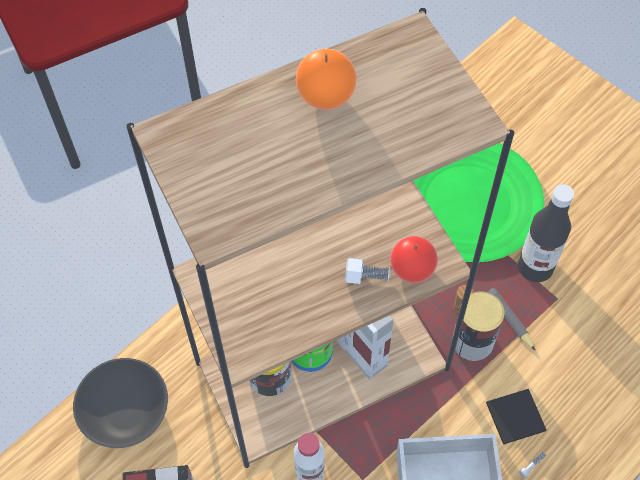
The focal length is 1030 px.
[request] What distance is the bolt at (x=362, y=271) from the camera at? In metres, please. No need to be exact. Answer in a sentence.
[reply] The bolt at (x=362, y=271) lies at roughly 1.3 metres from the camera.
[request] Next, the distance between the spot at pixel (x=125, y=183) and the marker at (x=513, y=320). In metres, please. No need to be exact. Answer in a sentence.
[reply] The distance separating the spot at pixel (x=125, y=183) and the marker at (x=513, y=320) is roughly 1.5 metres.
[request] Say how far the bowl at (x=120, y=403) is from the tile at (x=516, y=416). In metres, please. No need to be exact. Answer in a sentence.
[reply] The tile at (x=516, y=416) lies at a distance from the bowl at (x=120, y=403) of about 0.6 metres.
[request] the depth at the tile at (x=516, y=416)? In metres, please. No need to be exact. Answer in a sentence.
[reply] From the lens, the tile at (x=516, y=416) is about 1.6 metres away.
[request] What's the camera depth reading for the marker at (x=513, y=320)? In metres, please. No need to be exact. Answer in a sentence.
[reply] The marker at (x=513, y=320) has a depth from the camera of 1.6 metres.
